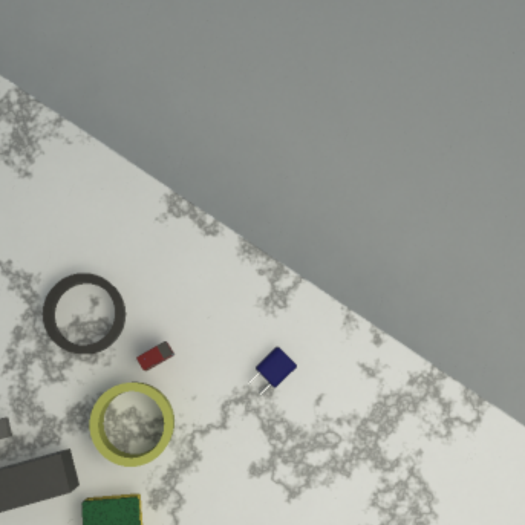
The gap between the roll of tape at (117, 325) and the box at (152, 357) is 3.7 centimetres.
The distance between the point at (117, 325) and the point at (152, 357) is 7.4 centimetres.
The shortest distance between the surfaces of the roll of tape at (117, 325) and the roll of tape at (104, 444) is 4.7 centimetres.
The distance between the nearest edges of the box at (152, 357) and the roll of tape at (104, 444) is 1.5 centimetres.
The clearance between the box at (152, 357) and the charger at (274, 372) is 9.3 centimetres.
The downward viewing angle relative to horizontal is 82 deg.
